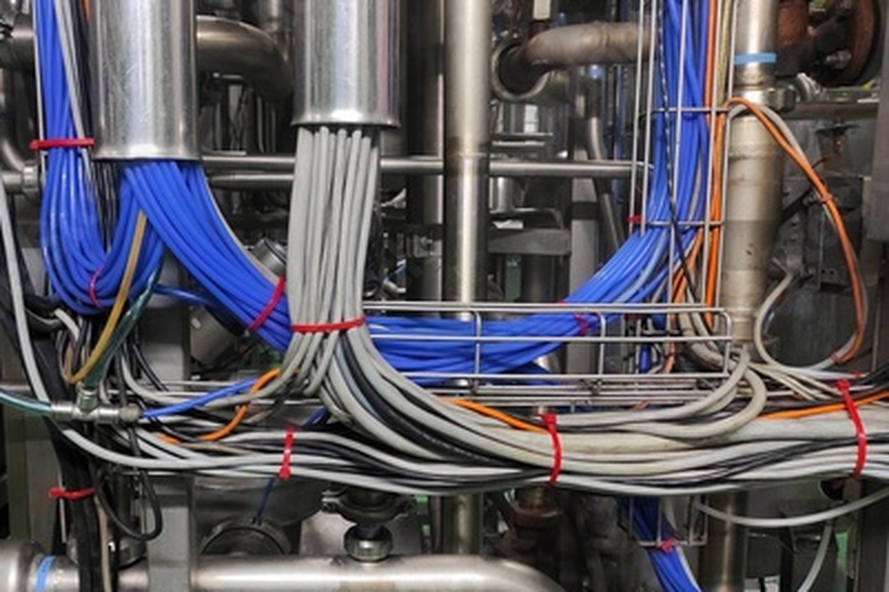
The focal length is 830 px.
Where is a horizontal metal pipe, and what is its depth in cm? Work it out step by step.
Position in the image: (437, 167)
Opposite edges: (202, 158), (637, 167)
Span in the image = √((637 - 202)² + (167 - 158)²) = 435 px
True span ≈ 43.9 cm
Depth = focal length × true span / span in the image = 830 × 43.9 / 435 = 83.8 cm
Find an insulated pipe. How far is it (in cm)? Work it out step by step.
Position in the image: (566, 52)
Opposite edges: (495, 69), (648, 41)
Span in the image = √((648 - 495)² + (69 - 41)²) = 156 px
True span ≈ 17.9 cm
Depth = focal length × true span / span in the image = 830 × 17.9 / 156 = 95.2 cm
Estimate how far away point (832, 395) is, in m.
0.709
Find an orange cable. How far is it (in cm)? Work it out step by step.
Position in the image: (834, 220)
Opposite edges: (746, 98), (861, 349)
Span in the image = √((861 - 746)² + (349 - 98)²) = 276 px
True span ≈ 26.4 cm
Depth = focal length × true span / span in the image = 830 × 26.4 / 276 = 79.4 cm
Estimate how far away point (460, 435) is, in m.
0.634
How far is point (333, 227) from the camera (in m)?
0.623
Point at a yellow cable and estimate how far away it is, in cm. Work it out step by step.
Position in the image: (118, 302)
Opposite edges: (76, 382), (145, 216)
Span in the image = √((145 - 76)² + (382 - 216)²) = 180 px
True span ≈ 13.5 cm
Depth = focal length × true span / span in the image = 830 × 13.5 / 180 = 62.2 cm
